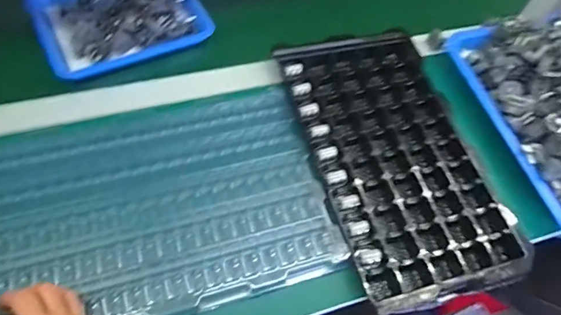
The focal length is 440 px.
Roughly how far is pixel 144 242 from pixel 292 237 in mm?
156

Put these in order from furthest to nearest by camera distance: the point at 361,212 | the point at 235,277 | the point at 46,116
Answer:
the point at 46,116, the point at 361,212, the point at 235,277

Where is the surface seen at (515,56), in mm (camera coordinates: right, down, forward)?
(317, -137, 597)

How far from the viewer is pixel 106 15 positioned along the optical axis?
24.94 inches

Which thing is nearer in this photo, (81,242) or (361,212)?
(81,242)

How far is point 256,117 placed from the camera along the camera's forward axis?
541 mm

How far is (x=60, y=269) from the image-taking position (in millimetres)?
427

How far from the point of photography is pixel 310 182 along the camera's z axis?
1.664 ft

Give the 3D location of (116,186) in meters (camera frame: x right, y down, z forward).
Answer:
(-0.181, 0.032, 0.476)

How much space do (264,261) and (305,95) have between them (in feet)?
0.73

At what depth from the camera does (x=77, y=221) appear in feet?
1.50

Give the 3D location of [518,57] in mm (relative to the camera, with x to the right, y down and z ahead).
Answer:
(320, -135, 594)

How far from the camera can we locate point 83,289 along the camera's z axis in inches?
16.45

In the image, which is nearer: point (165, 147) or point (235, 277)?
point (235, 277)

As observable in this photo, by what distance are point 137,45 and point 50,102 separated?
139 mm

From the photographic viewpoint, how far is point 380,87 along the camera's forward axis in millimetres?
595

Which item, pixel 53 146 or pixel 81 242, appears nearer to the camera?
pixel 81 242

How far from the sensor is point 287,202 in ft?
1.62

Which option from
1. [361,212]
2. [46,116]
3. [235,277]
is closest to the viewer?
[235,277]

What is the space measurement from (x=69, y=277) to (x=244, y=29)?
28.77 inches

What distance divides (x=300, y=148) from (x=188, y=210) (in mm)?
152

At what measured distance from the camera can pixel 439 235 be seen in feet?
1.62

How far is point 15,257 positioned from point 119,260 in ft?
0.34
